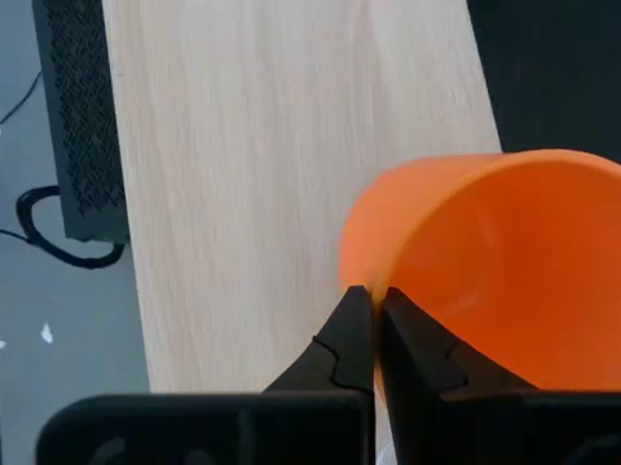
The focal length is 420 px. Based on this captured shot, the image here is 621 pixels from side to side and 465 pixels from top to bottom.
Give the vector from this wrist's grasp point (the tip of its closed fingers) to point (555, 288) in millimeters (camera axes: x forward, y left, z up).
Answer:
(31, -68, 1)

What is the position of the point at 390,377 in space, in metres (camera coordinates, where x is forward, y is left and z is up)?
(0.084, -0.016, -0.030)

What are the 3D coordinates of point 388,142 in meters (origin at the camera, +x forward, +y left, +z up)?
(0.213, -0.040, 0.046)

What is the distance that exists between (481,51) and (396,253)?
327 mm

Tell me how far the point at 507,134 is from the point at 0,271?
1.485m

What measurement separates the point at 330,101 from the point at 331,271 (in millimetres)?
90

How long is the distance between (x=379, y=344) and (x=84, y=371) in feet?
4.456

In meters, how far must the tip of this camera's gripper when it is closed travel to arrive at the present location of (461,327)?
0.070

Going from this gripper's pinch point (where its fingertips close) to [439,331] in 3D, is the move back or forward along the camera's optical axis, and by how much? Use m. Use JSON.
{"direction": "back", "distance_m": 0.031}

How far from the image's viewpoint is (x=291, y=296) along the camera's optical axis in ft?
0.709

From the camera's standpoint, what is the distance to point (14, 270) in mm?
1305

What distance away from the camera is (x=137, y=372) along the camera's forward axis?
3.879 ft

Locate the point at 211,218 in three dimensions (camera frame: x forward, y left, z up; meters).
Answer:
(0.230, 0.053, 0.007)

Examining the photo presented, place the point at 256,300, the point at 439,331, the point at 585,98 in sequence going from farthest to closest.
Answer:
the point at 585,98
the point at 256,300
the point at 439,331

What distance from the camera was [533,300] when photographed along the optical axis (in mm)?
147

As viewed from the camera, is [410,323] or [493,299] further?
[493,299]

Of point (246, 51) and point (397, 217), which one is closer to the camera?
point (397, 217)

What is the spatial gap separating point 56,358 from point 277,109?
1.315 m

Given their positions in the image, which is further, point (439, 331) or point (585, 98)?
point (585, 98)

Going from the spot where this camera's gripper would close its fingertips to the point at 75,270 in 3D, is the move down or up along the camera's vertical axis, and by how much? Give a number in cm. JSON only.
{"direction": "down", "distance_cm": 9.2}

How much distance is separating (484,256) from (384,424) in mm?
96

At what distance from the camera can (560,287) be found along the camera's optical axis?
13.8 cm

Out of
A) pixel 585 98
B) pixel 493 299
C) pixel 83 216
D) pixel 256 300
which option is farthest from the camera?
pixel 83 216

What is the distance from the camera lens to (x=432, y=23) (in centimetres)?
21.5

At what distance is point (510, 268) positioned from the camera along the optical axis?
0.156 metres

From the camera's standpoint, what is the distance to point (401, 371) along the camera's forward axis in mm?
76

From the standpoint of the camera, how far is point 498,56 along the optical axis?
34.8cm
